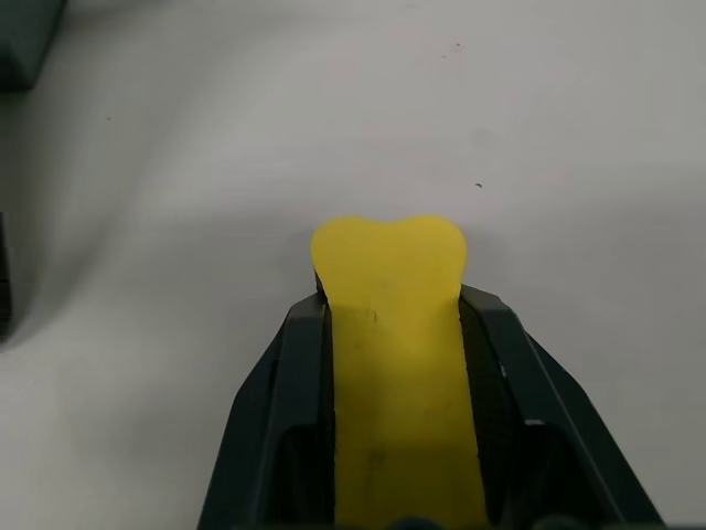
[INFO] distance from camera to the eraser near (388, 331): 9 cm
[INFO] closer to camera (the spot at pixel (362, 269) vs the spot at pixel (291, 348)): The spot at pixel (291, 348)
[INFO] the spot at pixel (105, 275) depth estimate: 11 cm
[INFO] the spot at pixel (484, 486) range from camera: 7 cm
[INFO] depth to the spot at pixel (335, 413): 8 cm
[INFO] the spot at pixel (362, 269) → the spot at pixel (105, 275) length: 7 cm
